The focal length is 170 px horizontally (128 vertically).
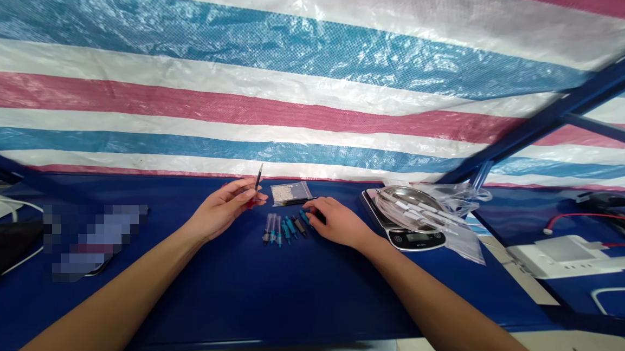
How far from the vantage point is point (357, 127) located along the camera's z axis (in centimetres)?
37.4

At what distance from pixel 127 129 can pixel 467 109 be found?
72.0 cm

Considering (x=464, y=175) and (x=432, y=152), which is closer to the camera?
(x=432, y=152)

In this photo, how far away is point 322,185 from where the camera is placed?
520 mm

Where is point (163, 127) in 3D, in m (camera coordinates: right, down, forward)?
(-0.335, -0.143, 0.357)

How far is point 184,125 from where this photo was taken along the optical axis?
1.158 ft

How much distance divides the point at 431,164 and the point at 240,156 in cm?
50.2

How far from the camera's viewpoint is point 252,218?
1.183ft

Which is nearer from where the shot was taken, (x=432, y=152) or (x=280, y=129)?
(x=280, y=129)

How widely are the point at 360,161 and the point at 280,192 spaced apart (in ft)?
0.792

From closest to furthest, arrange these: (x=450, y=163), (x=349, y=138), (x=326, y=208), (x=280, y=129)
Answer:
(x=326, y=208) → (x=280, y=129) → (x=349, y=138) → (x=450, y=163)

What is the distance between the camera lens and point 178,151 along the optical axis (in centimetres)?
40.7

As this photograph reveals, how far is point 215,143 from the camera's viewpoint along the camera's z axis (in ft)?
1.320

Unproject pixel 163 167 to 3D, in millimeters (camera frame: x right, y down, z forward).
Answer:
(-403, -29, 425)

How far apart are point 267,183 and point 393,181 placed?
0.371m

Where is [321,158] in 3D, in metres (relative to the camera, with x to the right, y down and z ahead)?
(0.024, -0.060, 0.461)

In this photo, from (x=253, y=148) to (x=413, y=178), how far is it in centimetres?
46.9

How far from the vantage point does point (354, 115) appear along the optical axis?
13.17 inches

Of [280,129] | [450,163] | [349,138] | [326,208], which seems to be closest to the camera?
[326,208]

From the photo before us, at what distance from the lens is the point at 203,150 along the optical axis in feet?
1.350

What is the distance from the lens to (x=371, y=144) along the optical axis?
442mm

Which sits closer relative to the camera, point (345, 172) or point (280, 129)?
point (280, 129)

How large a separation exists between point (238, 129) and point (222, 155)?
11.5 centimetres
